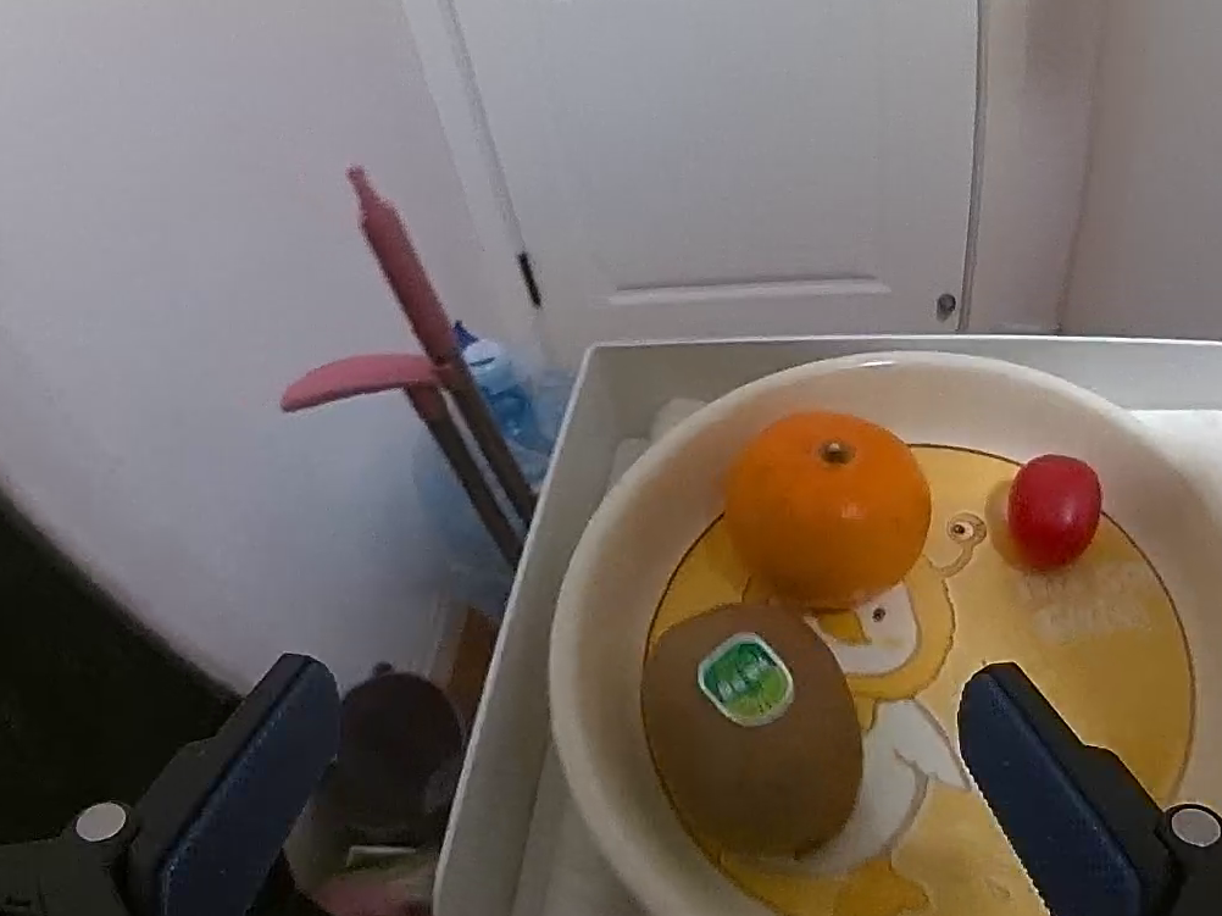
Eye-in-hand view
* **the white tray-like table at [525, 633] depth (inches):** 7.4
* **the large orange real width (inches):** 2.1
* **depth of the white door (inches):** 35.4
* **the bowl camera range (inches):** 7.5
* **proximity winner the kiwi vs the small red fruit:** kiwi
